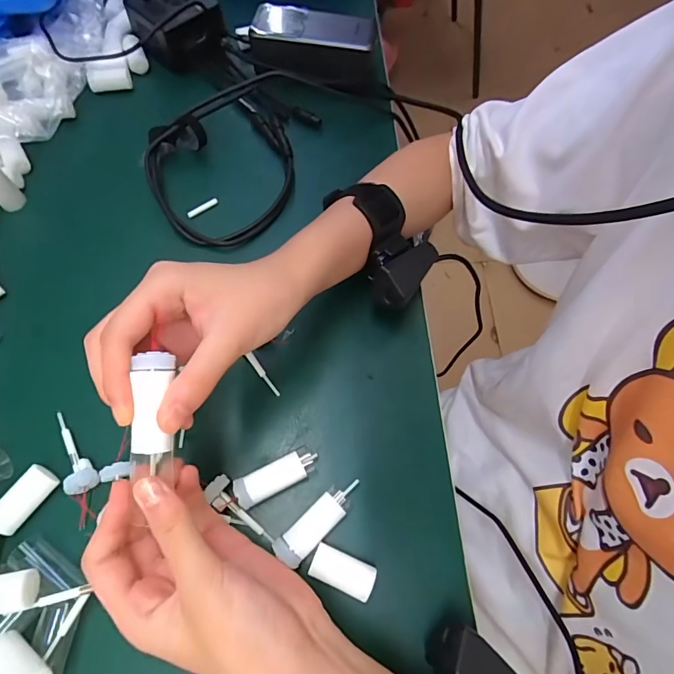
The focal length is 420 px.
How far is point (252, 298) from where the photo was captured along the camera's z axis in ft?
0.770

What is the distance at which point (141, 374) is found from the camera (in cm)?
21.0

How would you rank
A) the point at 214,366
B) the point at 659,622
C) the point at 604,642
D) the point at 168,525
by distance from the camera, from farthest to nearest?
the point at 604,642 > the point at 659,622 > the point at 214,366 > the point at 168,525

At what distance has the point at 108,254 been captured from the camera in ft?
1.443

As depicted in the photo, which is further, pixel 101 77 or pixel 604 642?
pixel 101 77

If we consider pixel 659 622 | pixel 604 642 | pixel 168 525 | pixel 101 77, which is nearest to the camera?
pixel 168 525

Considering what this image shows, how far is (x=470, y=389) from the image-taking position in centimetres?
49.8

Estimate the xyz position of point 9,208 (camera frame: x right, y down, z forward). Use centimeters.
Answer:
(-30.0, -11.8, 38.8)

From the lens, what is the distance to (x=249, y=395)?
0.366 m

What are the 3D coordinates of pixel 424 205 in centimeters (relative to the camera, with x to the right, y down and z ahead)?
(7.4, -11.2, 35.9)

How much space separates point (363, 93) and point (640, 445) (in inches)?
16.35

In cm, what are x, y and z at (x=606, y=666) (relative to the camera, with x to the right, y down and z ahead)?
(20.7, 25.3, 32.6)

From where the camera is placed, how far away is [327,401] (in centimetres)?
33.3

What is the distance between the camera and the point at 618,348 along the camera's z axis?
289 mm

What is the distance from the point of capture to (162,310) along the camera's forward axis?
0.221 metres

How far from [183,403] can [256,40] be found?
0.411 metres

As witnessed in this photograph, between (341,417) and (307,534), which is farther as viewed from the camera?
(341,417)

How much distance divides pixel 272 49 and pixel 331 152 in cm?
11.8

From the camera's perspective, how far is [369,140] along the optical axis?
459 mm

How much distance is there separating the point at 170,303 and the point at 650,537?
326mm

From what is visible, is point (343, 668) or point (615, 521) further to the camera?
point (615, 521)

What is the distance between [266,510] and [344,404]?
94mm

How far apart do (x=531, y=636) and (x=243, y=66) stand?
0.653 m
